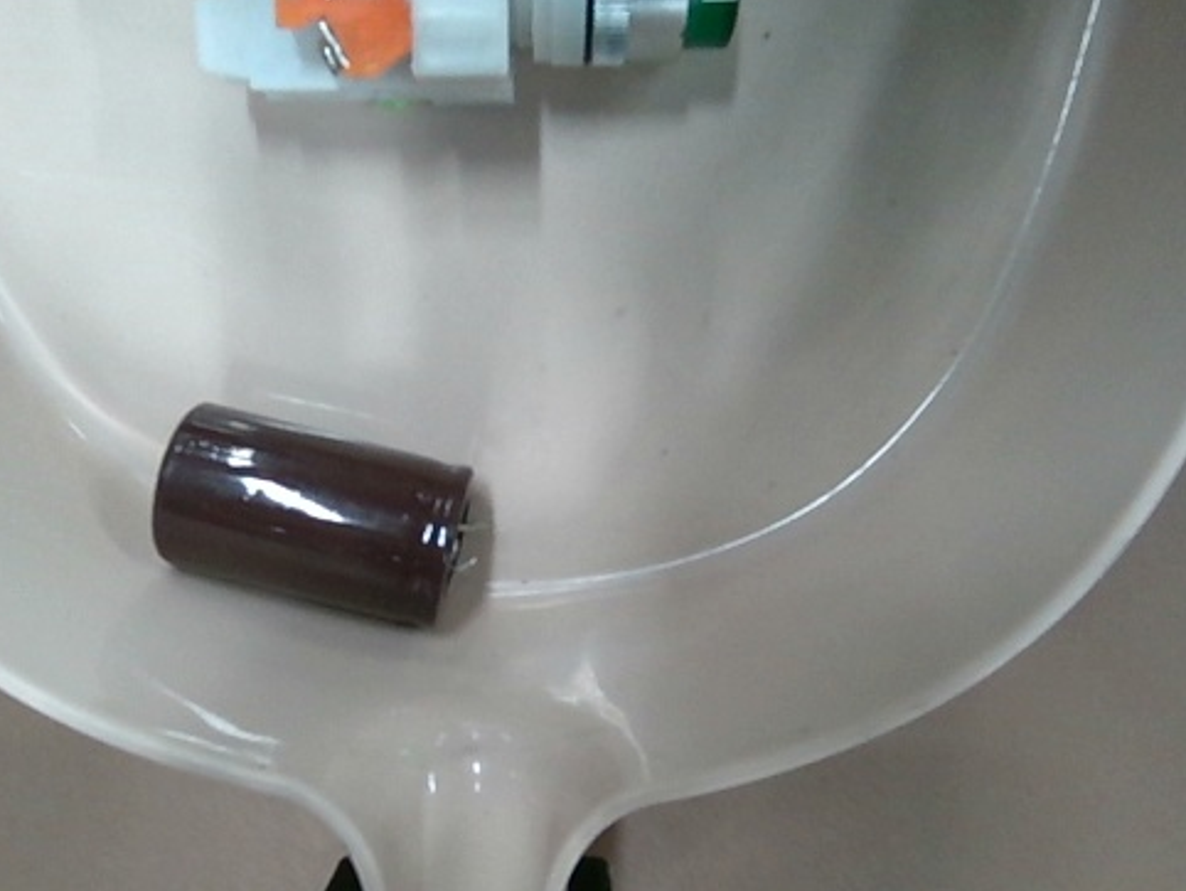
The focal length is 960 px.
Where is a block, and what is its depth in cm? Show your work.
Position in the image: (316, 513)
Opposite edges: (158, 478), (461, 555)
Span in the image = sqrt((461 - 158)^2 + (555 - 478)^2) = 313 px
True span ≈ 5.5 cm
Depth = focal length * true span / span in the image = 960 * 5.5 / 313 = 16.9 cm
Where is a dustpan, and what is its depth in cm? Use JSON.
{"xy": [768, 358], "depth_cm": 18.0}
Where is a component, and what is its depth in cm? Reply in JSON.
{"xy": [449, 25], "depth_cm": 15.4}
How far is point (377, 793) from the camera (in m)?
0.15
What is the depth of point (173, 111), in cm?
17.4
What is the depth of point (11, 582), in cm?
15.4
